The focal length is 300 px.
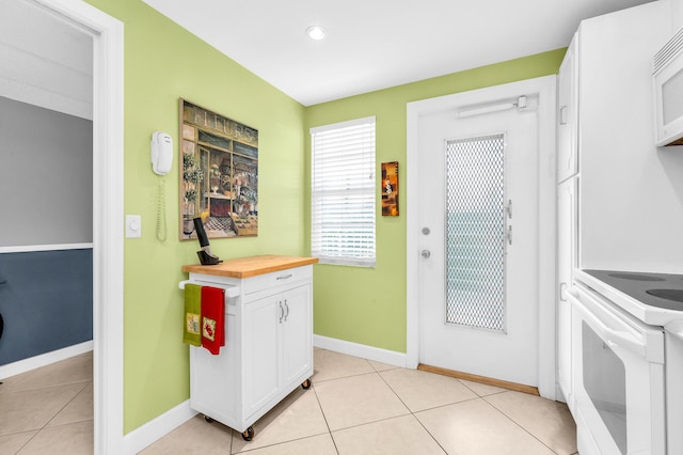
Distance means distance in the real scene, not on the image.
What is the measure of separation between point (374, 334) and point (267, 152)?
6.20ft

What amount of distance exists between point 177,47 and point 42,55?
1.08 m

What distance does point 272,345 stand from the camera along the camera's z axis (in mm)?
1869

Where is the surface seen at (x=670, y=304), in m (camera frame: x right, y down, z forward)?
(0.98, 0.23, 0.88)

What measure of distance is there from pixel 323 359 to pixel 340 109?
7.74 feet

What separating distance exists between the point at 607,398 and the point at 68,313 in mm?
3957

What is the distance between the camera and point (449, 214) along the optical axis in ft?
8.02

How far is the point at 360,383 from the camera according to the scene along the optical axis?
7.49ft

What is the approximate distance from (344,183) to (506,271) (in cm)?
158

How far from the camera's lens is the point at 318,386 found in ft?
7.41

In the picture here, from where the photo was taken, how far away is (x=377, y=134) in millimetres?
2676

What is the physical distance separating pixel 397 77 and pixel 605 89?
1.41m

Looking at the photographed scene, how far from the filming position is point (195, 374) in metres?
1.84

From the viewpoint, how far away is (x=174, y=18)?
179 centimetres

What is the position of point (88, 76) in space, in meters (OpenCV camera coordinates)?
(-2.02, -1.20, 2.36)

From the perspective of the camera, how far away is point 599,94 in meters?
1.49

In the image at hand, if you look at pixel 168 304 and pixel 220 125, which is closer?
pixel 168 304

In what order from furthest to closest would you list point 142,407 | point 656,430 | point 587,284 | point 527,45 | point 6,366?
point 6,366, point 527,45, point 142,407, point 587,284, point 656,430

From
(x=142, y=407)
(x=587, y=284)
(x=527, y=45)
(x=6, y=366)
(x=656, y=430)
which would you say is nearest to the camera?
(x=656, y=430)

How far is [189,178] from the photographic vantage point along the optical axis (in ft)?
6.16

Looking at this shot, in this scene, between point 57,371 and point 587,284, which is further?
point 57,371

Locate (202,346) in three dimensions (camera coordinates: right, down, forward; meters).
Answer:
(-0.83, 0.71, 1.76)

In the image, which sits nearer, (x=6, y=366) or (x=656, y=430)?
(x=656, y=430)
